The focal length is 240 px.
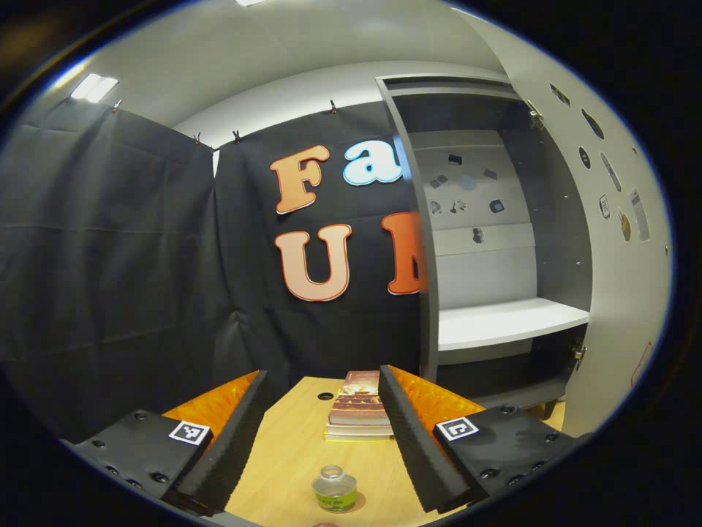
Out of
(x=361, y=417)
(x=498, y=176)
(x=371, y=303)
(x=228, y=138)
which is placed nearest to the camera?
(x=361, y=417)

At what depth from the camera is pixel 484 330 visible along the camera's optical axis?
366 mm

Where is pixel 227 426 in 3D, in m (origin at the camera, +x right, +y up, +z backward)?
(-0.050, -0.080, -0.066)

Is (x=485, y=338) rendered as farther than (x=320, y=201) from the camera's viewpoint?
No

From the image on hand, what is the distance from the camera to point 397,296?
2.544 ft

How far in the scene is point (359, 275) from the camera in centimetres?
81.3

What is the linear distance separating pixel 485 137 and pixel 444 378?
32.48 inches

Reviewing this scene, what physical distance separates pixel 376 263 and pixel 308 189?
43.8cm

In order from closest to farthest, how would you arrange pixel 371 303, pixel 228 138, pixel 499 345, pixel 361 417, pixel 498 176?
pixel 499 345 < pixel 361 417 < pixel 498 176 < pixel 371 303 < pixel 228 138

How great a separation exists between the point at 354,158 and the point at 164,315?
99.0 cm

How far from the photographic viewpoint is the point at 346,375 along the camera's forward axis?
2.854 ft

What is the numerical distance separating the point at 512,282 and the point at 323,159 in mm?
864

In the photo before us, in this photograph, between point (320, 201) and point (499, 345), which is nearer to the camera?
point (499, 345)

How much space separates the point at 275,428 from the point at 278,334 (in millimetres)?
500

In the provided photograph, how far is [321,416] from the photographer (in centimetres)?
57.5

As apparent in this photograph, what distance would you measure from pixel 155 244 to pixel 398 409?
0.891 metres

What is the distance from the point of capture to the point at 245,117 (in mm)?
1557

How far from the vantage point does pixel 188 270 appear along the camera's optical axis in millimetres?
741

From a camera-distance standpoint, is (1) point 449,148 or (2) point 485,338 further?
(1) point 449,148

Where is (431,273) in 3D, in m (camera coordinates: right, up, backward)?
(0.125, -0.017, -0.348)

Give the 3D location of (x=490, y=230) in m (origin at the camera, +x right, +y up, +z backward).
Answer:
(0.400, 0.103, -0.576)

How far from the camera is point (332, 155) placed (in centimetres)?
88.1

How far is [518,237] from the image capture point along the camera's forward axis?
0.549 metres
